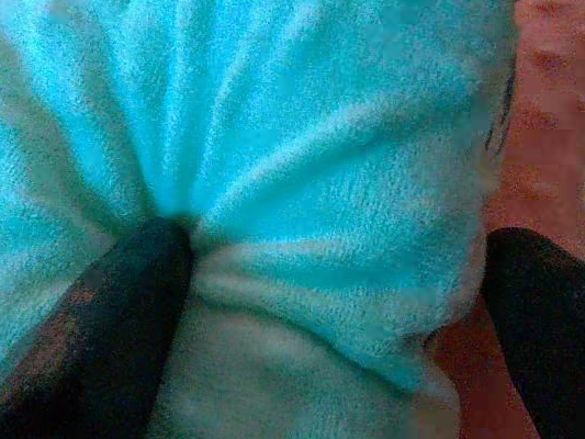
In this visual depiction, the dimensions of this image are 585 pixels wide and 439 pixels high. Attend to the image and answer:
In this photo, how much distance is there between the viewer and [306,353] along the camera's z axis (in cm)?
8.2

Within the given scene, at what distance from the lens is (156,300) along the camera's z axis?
0.080 m

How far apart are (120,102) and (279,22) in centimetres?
3.9

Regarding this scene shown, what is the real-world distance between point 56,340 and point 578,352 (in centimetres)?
7.8

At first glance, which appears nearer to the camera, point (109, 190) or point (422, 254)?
point (422, 254)

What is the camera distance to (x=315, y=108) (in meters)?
0.080

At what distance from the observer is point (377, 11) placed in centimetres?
7.4

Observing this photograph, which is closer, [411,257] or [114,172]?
[411,257]

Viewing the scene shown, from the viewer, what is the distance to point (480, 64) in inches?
2.94

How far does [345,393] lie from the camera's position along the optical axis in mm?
79

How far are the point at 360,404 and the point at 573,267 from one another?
0.142 feet

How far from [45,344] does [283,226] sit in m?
0.044

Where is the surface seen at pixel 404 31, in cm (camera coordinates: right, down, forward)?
(1.9, -3.1, 7.4)

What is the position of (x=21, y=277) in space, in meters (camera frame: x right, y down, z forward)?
(-0.050, 0.011, 0.084)

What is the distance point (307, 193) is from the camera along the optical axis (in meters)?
0.083

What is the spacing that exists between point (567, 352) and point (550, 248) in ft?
0.059

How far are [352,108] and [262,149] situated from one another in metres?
0.021

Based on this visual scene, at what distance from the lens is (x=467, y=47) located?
0.244ft

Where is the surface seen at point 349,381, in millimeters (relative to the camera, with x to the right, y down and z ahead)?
(10, 28, 79)

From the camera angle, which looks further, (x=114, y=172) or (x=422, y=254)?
(x=114, y=172)

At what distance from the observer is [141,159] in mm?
99
